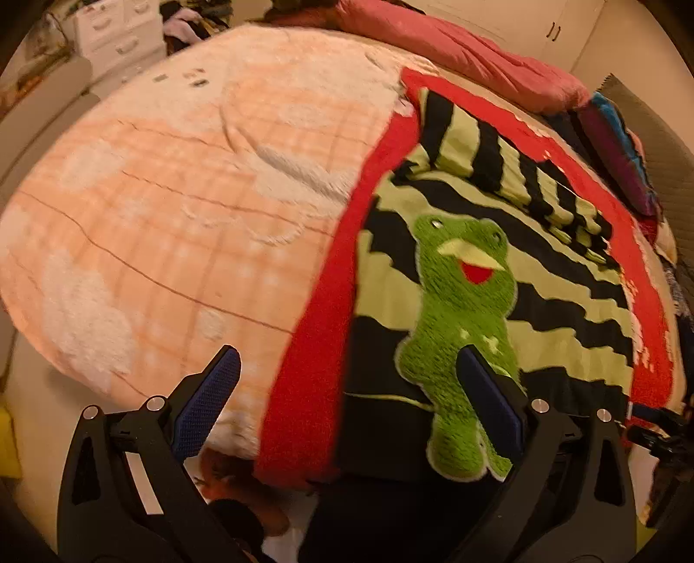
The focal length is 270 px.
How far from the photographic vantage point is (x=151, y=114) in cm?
25.3

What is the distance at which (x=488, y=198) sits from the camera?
0.26m

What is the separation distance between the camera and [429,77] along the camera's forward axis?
40.5cm

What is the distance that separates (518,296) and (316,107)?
1.076 feet

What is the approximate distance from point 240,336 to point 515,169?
0.37m

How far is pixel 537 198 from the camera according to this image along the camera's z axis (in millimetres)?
266

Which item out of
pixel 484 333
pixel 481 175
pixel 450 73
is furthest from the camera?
pixel 450 73

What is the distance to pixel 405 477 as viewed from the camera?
0.10 m

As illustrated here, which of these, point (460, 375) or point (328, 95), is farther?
point (328, 95)

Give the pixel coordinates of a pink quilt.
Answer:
(456, 47)

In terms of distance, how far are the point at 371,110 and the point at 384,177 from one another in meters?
0.18

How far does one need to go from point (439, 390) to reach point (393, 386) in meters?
0.03

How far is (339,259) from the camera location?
0.18 meters

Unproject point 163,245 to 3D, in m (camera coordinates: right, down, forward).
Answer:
(-0.143, -0.024, 0.172)

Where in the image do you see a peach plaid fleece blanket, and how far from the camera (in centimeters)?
[173, 208], 18.9 centimeters

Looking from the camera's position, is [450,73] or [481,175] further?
[450,73]

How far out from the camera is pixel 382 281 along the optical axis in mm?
160

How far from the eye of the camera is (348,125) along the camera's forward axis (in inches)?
11.55

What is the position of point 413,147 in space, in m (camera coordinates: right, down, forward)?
(0.076, -0.149, 0.277)
